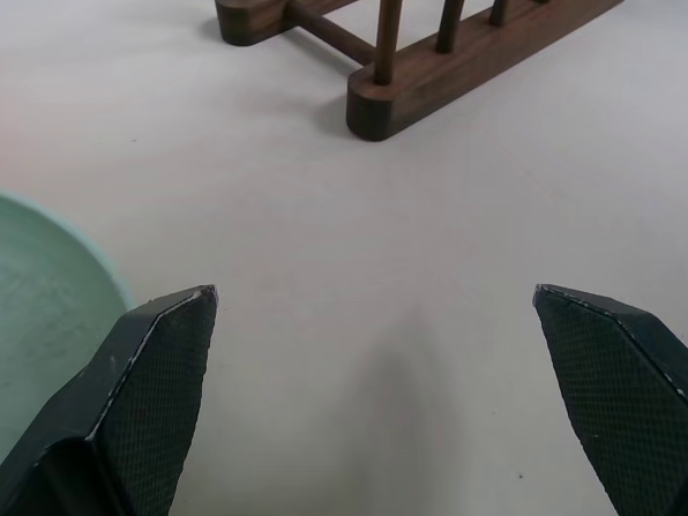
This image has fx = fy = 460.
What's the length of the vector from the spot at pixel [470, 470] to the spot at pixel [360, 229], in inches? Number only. 3.2
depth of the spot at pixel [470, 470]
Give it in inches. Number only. 4.4
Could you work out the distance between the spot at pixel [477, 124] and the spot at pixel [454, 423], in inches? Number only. 5.1
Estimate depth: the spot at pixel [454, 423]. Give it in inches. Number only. 4.7
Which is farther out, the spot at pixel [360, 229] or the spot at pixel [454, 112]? spot at pixel [454, 112]
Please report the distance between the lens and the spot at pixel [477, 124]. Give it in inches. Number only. 7.7
